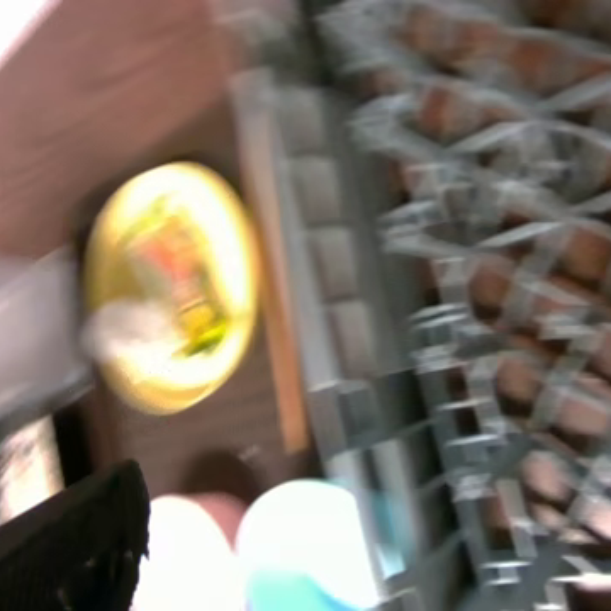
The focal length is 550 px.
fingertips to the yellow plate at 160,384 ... 39 centimetres
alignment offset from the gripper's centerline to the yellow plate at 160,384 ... left 18 centimetres, down 17 centimetres
